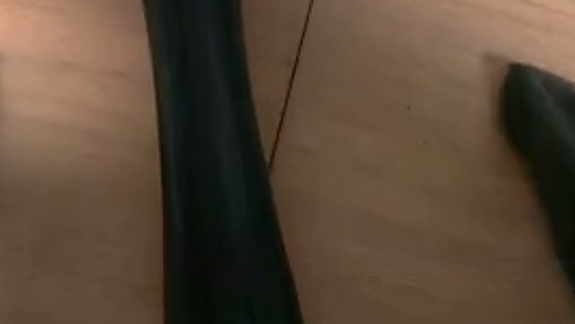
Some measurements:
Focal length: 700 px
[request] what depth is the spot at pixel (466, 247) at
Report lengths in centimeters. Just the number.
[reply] 13.3
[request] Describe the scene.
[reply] A long, dark, smooth object runs from top to bottom over a light brown, wood-like surface. Part of another dark object shows at the right edge, and a thin dark line crosses the surface near the top. The image is somewhat blurry.
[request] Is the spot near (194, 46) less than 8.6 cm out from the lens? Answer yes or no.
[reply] No.
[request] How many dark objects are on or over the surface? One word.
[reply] Two
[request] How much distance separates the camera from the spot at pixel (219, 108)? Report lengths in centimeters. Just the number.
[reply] 12.1
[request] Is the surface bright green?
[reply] No, it's light brown.
